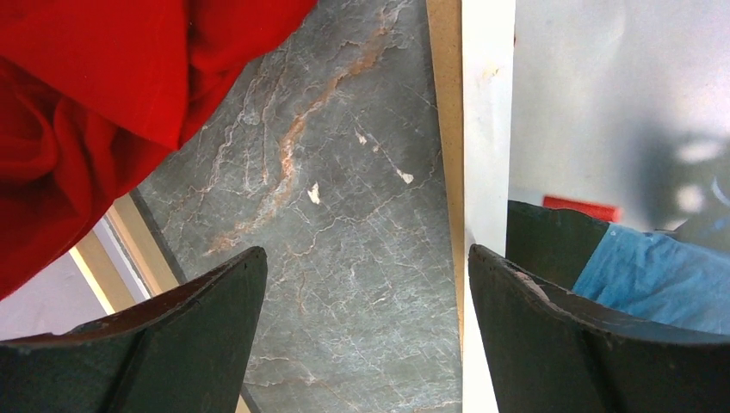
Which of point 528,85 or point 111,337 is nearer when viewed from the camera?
point 111,337

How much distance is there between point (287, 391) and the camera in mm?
249

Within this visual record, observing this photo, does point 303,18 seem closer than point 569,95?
No

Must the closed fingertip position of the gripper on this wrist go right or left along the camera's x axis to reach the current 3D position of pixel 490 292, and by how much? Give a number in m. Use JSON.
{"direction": "right", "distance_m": 0.041}

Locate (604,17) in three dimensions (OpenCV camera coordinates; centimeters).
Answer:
(6.8, -5.5, 10.7)

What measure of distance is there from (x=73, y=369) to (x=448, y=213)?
0.125 metres

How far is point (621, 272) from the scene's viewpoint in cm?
12.9

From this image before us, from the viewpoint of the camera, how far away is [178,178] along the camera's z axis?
21.4 cm

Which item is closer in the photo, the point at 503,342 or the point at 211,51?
the point at 503,342

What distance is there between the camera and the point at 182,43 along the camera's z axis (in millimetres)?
143

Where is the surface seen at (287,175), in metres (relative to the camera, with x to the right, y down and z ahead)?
(-0.041, -0.016, 0.181)

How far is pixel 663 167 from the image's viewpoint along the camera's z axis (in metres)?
0.115

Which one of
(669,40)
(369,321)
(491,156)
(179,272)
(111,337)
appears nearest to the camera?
(111,337)

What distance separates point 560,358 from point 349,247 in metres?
0.116

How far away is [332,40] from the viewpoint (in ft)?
0.480

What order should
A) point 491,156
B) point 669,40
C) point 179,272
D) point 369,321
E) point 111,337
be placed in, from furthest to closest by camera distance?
1. point 179,272
2. point 369,321
3. point 491,156
4. point 669,40
5. point 111,337

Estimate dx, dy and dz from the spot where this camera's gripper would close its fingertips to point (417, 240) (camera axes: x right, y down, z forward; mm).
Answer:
(23, -4, 14)

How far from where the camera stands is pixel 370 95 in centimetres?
14.8

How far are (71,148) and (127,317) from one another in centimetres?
13.0

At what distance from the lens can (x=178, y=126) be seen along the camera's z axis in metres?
0.163

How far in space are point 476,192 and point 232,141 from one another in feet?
0.402

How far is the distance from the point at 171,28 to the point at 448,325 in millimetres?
171

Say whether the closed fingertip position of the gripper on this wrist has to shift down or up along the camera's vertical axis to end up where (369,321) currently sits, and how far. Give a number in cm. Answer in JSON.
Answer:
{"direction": "down", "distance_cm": 4.1}

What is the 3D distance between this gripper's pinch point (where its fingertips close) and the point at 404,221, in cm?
2.5

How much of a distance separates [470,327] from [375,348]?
0.059 metres

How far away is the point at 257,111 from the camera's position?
0.174 m

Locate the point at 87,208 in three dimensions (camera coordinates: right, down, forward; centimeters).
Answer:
(-12.5, 0.0, 16.3)
